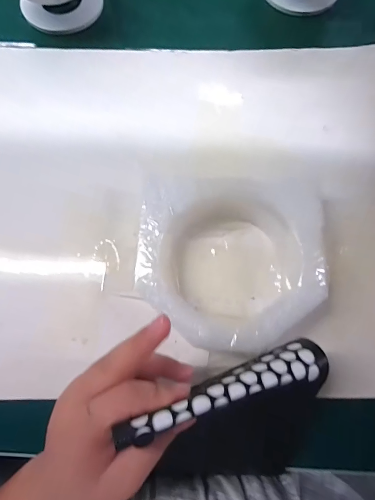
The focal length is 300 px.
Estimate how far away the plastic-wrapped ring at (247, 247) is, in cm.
24.8
